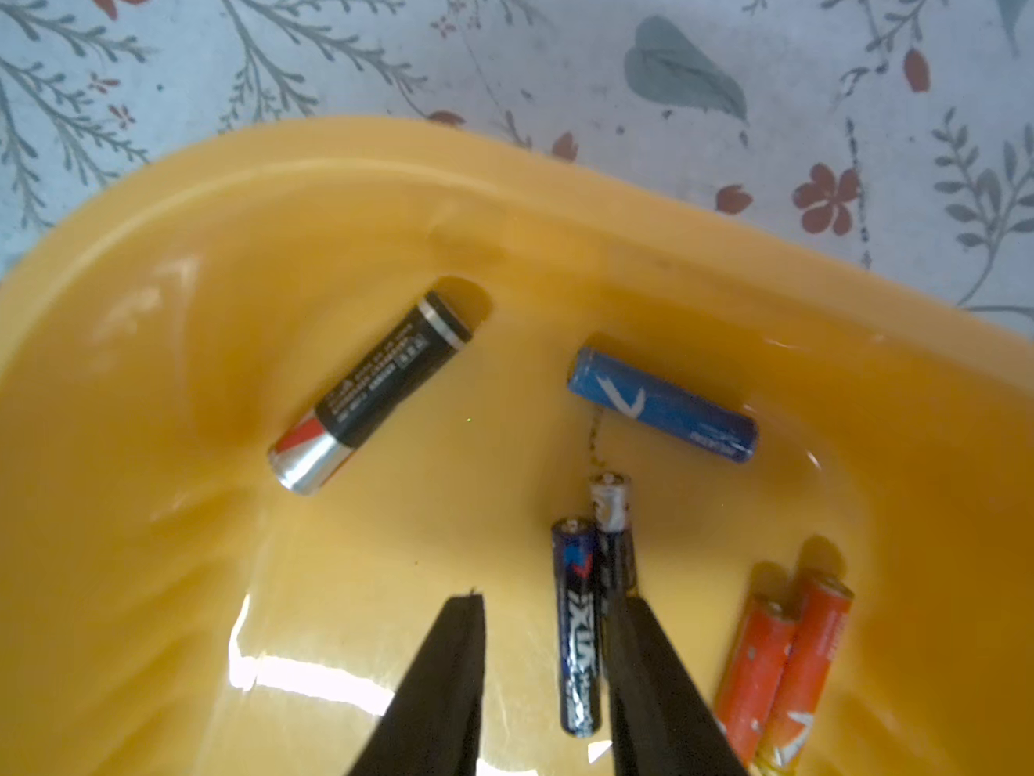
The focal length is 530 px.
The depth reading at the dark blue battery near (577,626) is twelve centimetres.
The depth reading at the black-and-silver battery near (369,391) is eleven centimetres.
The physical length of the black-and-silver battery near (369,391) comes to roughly five centimetres.
